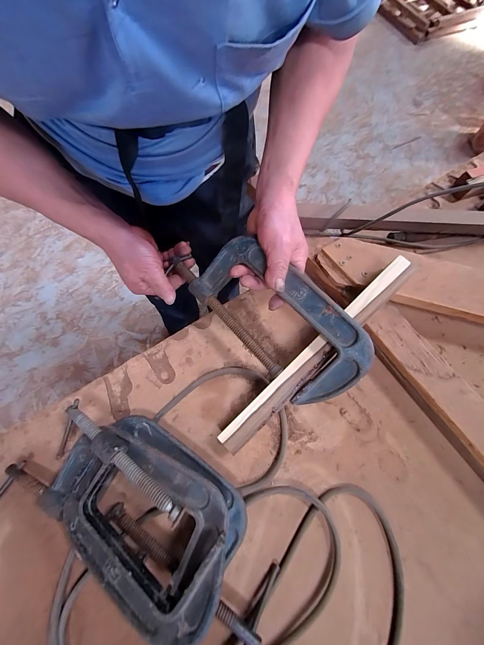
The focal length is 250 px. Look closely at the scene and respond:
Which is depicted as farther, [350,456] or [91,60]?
[350,456]

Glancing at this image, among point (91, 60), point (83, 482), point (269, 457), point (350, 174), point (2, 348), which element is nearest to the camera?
point (91, 60)

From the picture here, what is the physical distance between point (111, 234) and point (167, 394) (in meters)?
0.225

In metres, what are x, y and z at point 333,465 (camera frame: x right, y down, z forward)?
(0.121, 0.188, 0.336)

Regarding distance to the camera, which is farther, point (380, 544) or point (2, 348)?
point (2, 348)

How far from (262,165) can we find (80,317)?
1186 millimetres

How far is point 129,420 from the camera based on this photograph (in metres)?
0.333

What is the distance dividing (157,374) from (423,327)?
16.42 inches

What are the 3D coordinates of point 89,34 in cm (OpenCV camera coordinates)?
(-10.0, -18.8, 16.6)

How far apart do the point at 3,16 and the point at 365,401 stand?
1.590 ft

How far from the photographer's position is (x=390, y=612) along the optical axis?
0.929 ft

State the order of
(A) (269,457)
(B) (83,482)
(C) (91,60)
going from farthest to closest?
(A) (269,457)
(B) (83,482)
(C) (91,60)

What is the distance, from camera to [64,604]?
276 millimetres

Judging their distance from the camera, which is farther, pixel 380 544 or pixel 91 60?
pixel 380 544

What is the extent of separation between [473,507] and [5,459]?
60.1 centimetres

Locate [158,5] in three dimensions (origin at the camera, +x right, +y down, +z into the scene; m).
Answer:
(-0.053, -0.203, 0.163)

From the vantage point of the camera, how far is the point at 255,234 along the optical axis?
1.103 feet

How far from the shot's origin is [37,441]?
34.1 centimetres

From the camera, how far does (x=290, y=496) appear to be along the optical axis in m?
0.323

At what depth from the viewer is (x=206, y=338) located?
1.280ft

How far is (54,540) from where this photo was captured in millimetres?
306

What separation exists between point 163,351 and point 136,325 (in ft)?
2.856

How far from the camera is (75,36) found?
0.167 m
